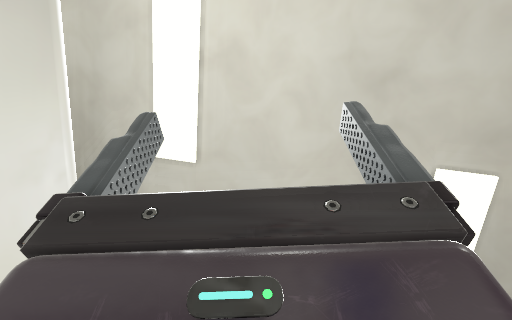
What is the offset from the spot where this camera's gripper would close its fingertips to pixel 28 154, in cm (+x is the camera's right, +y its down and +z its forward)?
(-18.4, 1.9, 5.4)

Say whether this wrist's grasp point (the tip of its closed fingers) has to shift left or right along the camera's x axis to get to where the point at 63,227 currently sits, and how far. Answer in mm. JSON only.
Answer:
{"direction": "left", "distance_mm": 48}

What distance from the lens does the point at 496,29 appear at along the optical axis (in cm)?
154.4

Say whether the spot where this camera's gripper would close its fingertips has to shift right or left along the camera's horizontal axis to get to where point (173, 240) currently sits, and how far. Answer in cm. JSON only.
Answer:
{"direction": "left", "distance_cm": 1.7}

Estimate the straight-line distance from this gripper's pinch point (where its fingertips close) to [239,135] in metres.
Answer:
1.859

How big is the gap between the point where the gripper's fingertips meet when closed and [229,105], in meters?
1.859

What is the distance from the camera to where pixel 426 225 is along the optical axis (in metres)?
0.065

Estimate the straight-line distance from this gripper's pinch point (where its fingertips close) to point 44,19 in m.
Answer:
0.199

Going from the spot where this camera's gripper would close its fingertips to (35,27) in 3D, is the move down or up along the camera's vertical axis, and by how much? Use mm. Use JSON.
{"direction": "up", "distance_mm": 81}

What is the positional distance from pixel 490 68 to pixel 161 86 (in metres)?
2.190

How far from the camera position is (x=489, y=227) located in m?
1.807

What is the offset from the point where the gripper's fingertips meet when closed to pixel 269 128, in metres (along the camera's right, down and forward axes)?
(0.104, -0.210, 1.789)

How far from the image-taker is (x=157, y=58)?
1970mm

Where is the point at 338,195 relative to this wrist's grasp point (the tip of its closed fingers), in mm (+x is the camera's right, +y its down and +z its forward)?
(27, 34, -87)

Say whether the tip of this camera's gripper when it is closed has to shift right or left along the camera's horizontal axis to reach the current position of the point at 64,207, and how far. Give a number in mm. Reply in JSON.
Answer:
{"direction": "left", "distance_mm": 52}

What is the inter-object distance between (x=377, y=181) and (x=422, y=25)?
77.59 inches

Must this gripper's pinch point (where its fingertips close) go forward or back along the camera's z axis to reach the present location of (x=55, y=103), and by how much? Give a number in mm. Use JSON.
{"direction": "forward", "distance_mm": 71}

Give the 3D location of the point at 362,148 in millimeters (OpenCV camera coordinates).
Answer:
(52, -6, 128)

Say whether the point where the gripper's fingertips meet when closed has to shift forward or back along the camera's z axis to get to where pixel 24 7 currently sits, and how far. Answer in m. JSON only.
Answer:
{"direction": "forward", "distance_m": 0.037}

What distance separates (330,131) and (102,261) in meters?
1.908
